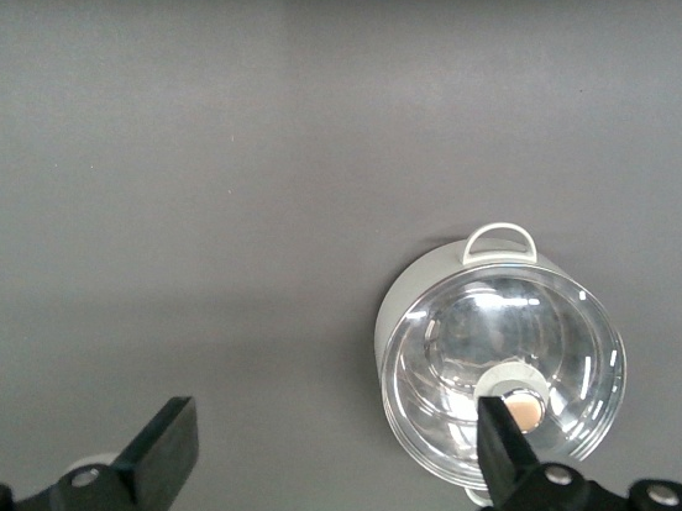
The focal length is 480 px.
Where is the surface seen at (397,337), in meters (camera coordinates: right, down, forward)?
(0.056, 0.082, 0.478)

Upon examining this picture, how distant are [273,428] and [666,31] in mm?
670

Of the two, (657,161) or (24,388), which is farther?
(24,388)

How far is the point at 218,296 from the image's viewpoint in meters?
0.599

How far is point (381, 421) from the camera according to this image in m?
0.626

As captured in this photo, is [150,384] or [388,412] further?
[150,384]

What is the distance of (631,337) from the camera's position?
23.17 inches

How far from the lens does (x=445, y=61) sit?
1.736 ft

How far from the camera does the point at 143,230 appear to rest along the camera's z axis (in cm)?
58.5

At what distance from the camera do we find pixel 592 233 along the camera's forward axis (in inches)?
22.17

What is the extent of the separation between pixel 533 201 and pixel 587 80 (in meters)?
0.148

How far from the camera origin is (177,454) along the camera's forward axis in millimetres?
140

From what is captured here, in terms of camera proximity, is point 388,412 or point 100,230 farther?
point 100,230

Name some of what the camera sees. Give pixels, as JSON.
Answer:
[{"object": "stockpot", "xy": [499, 361]}]

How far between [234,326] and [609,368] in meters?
0.434

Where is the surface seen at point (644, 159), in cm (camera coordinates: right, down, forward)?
(35.7, -11.3, 54.2)

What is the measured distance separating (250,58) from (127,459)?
0.502 m

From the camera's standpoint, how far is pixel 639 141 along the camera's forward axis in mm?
538
